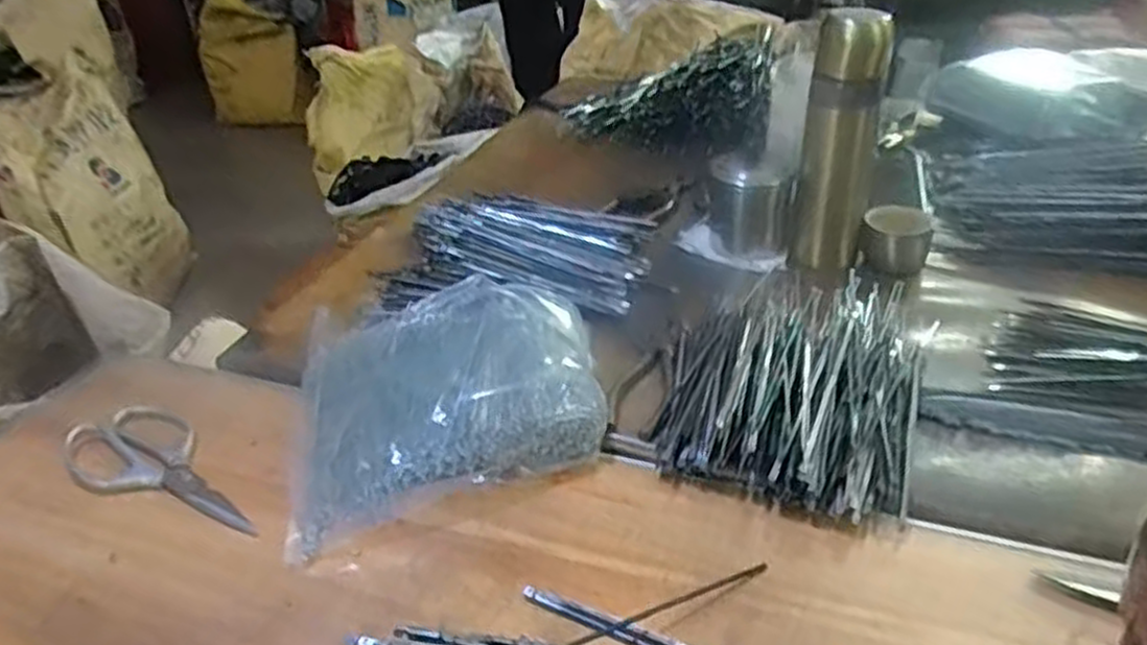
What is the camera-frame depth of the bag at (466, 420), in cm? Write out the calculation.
Edges: (288, 524), (607, 410)
Actual size across the line of sight ≈ 26.1 cm
Size in pixels = sqrt((607 - 288)^2 + (524 - 410)^2) = 339 px
Focal length ≈ 820 px
Depth = focal length * actual size / size in pixels = 820 * 26.1 / 339 = 63.1 cm
